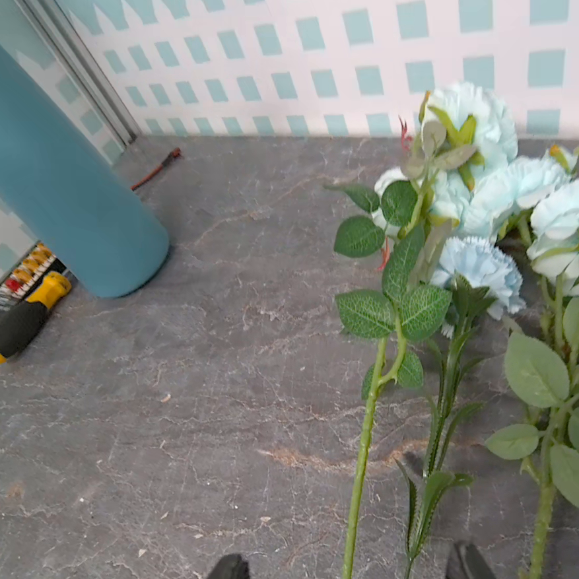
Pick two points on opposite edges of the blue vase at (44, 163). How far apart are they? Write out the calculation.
Real span ≈ 8.5 cm
Endpoints: (5, 201), (79, 131)
Span in pixels = √((79 - 5)² + (201 - 131)²) = 102 px
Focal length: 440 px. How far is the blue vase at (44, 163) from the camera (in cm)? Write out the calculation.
Distance from the camera = focal length · real span / span in pixels = 440 · 8.5 / 102 = 36.7 cm
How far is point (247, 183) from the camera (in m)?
0.521
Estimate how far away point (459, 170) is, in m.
0.330
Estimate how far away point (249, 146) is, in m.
0.573
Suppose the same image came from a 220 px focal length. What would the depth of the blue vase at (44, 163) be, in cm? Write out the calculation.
Distance from the camera = focal length · real span / span in pixels = 220 · 8.5 / 102 = 18.3 cm
